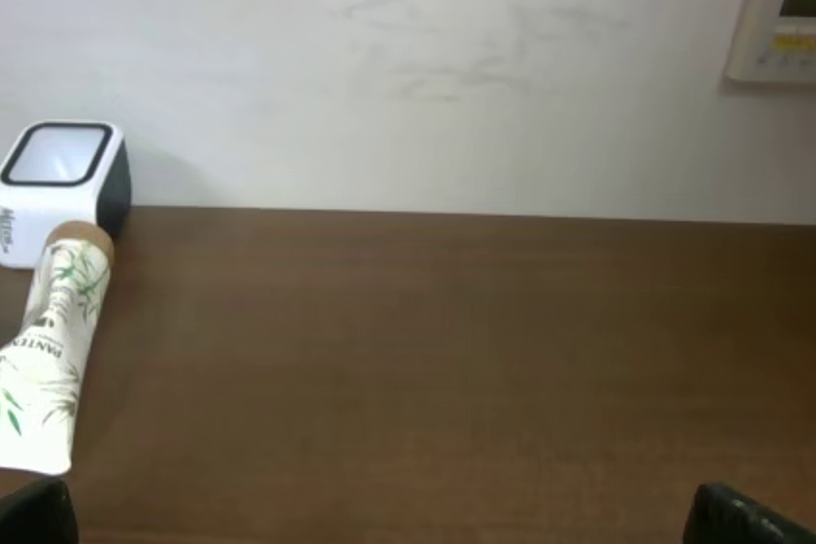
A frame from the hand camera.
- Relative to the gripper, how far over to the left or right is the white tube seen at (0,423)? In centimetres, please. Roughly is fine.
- For the white tube seen at (0,423): 19 cm left.
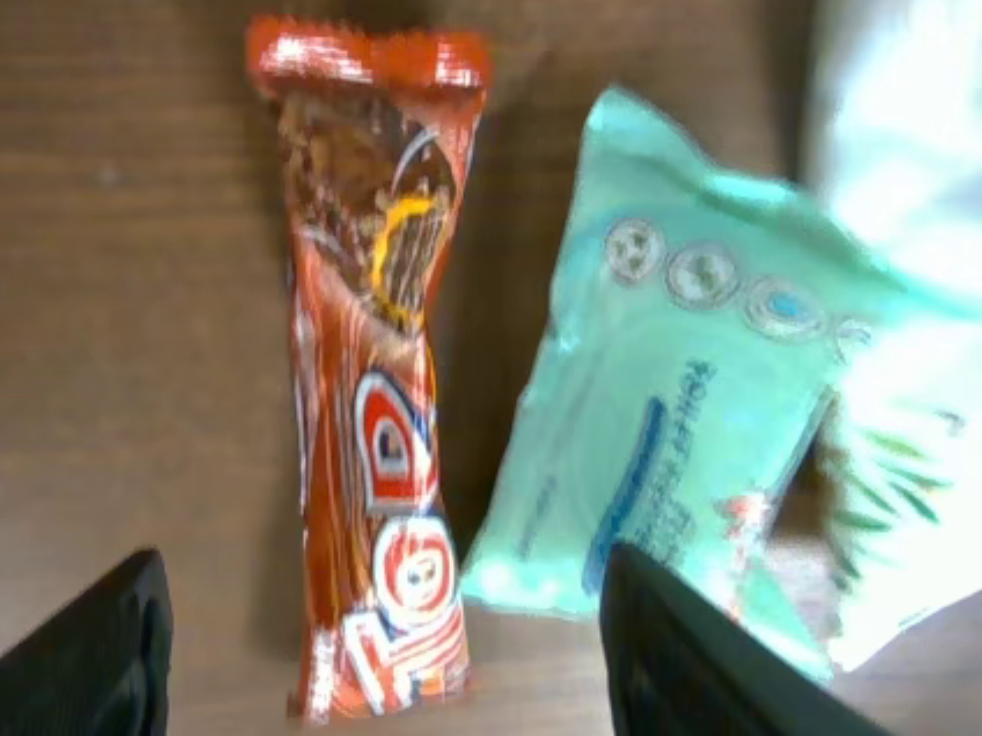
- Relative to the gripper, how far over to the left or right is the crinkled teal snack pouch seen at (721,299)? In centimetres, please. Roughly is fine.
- For the crinkled teal snack pouch seen at (721,299): 6 cm right.
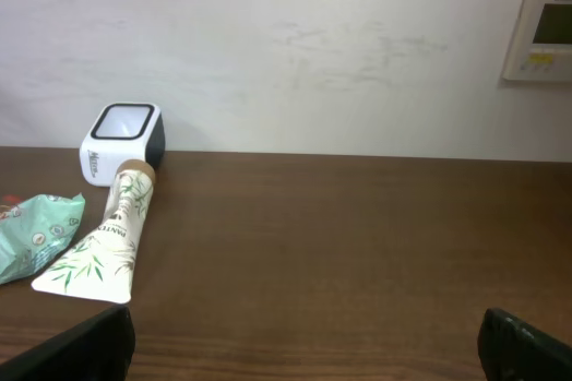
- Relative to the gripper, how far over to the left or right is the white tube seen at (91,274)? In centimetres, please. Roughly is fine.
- For the white tube seen at (91,274): 19 cm left.
